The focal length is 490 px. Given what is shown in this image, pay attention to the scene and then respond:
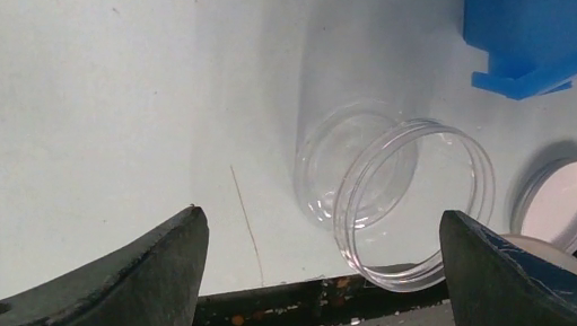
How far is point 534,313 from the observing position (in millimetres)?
78

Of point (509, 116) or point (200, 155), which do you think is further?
point (509, 116)

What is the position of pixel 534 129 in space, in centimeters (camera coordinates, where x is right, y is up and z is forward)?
(16.9, 2.3, 31.9)

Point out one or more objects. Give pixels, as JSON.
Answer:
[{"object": "clear open jar", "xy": [401, 188]}]

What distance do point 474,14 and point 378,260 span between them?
0.156m

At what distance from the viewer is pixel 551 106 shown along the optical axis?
31.8 centimetres

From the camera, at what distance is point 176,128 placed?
22.8cm

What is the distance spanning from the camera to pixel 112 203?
0.748ft

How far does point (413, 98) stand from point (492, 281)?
0.185 m

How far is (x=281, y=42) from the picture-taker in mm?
232

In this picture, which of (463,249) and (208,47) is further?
(208,47)

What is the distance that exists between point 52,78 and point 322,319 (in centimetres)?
20.3

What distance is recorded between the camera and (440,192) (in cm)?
30.5

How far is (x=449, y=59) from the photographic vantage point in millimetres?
273

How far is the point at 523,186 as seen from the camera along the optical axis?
33.4 cm

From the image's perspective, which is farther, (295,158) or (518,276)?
(295,158)

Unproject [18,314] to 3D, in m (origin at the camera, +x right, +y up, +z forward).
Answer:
(-0.040, -0.023, 0.076)

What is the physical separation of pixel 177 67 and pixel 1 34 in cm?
6.6
